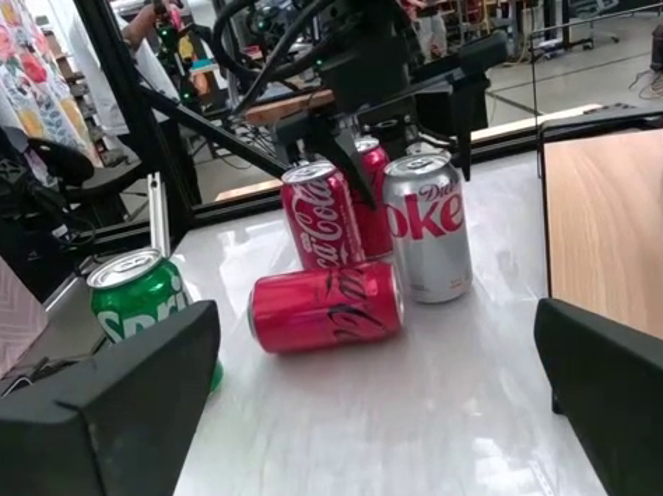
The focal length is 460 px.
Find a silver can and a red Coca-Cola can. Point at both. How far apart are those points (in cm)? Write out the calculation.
Silver can: at (423, 186), depth ≈ 36.6 cm
Red Coca-Cola can: at (323, 308), depth ≈ 36.8 cm
Difference in the image plane ≈ 12.6 cm
Depth difference = 36.8 − 36.6 = 0.2 cm
Straight-line distance = √(difference in the image plane² + depth difference²) = √(12.6² + 0.2²) = 12.6 cm
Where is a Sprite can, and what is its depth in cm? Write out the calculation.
Position in the image: (136, 285)
Edges: (93, 312), (176, 269)
Size in pixels = √((176 − 93)² + (312 − 269)²) = 93 px
Real size ≈ 6.2 cm
Distance from the camera = focal length × real size ÷ size in pixels = 460 × 6.2 ÷ 93 = 30.7 cm
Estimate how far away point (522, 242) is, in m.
0.467
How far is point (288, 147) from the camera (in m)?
0.359
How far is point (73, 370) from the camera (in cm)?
7.2
